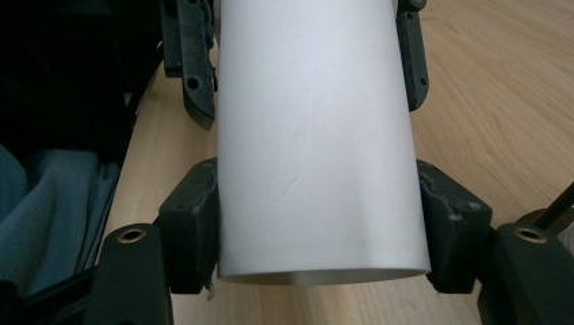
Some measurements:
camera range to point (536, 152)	0.24 metres.
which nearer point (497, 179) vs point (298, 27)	Point (298, 27).
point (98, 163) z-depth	0.30 metres.
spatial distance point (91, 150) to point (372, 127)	0.33 metres.
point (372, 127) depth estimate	0.07 metres.
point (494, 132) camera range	0.26 metres.
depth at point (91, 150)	0.31 metres.
